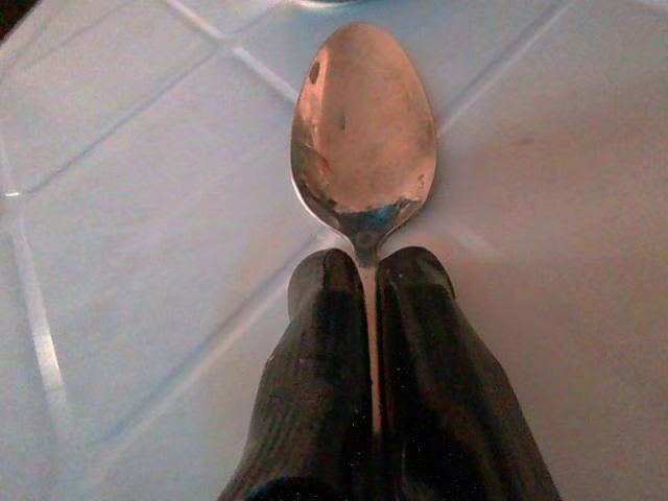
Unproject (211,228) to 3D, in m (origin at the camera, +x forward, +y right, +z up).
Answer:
(0.126, -0.037, 0.005)

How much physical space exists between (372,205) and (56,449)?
97 millimetres

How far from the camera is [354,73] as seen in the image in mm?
123

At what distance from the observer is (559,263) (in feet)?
0.32

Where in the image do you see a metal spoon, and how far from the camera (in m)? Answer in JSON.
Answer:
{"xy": [363, 130], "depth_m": 0.121}

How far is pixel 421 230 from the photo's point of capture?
4.37 inches

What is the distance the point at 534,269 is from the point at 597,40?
0.09 m

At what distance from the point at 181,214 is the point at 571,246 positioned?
10.9 cm

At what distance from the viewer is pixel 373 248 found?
0.367 ft

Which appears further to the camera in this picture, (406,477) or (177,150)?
(177,150)

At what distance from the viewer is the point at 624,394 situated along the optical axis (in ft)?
0.27

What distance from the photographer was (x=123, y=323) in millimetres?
115

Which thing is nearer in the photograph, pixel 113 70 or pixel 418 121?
pixel 418 121

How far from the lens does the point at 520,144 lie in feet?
0.39

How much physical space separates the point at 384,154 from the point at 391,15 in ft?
0.26

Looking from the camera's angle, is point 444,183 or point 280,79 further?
point 280,79

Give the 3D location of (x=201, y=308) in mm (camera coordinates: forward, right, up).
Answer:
(112, -35, -17)

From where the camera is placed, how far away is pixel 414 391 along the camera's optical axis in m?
0.06
